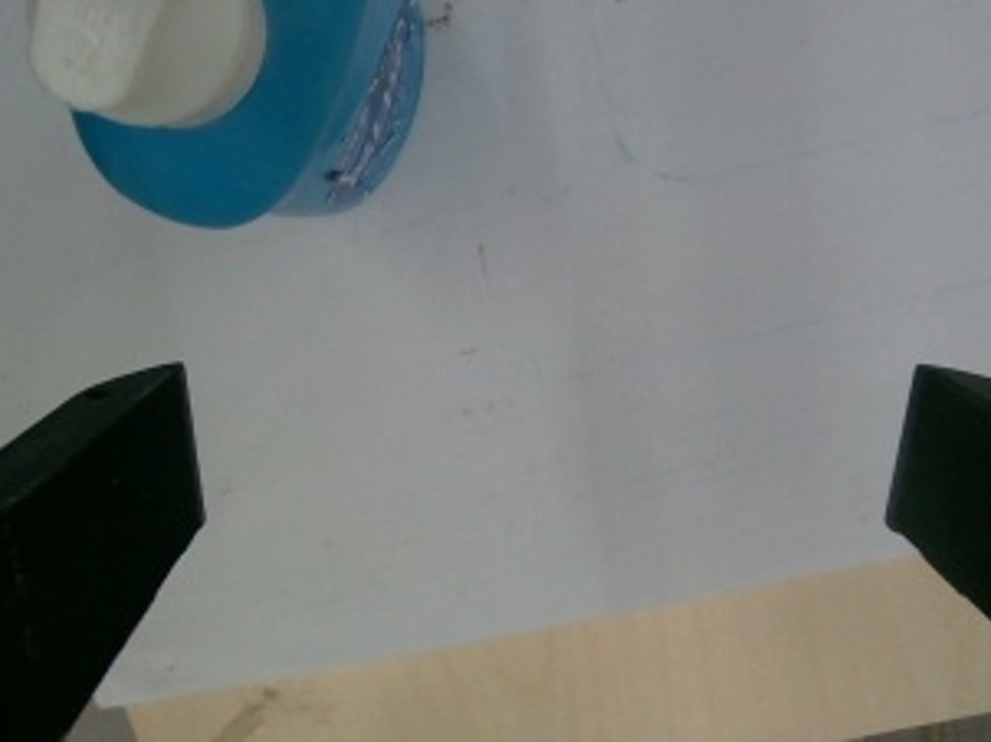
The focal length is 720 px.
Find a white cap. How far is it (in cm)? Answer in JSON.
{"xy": [149, 31], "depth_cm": 9.8}
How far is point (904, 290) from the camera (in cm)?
30.9
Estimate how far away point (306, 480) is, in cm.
32.5
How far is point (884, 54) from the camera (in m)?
0.29
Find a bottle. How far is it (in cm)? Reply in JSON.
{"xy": [231, 60], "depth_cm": 10.9}
